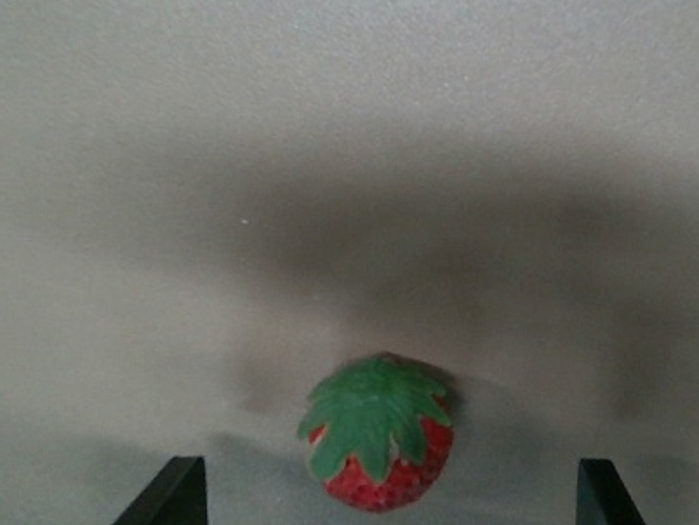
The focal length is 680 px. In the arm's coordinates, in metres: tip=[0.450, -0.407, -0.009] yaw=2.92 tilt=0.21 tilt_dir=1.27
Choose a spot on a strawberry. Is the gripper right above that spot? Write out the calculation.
Strawberry: pixel (378, 425)
Going straight down, the gripper lands at: (392, 477)
Error right in the picture ~ -0.001 m
Error up in the picture ~ 0.028 m
Picture right, in the arm's axes = (cos(yaw), sin(yaw)) = (cos(2.92), sin(2.92)) = (-0.976, 0.220)
Picture up, in the arm's axes = (-sin(yaw), cos(yaw)) = (-0.220, -0.976)
Move = error right * picture right + error up * picture up = -0.001 * (-0.976, 0.220) + 0.028 * (-0.220, -0.976) = (-0.005, -0.028) m
Goal = tip + move = (0.450, -0.407) + (-0.005, -0.028) = (0.445, -0.435) m
Length of the move = sqrt((-0.005)**2 + (-0.028)**2) = 0.028 m
Lined up (within 0.02 m)? 0.028 >= 0.02, so no
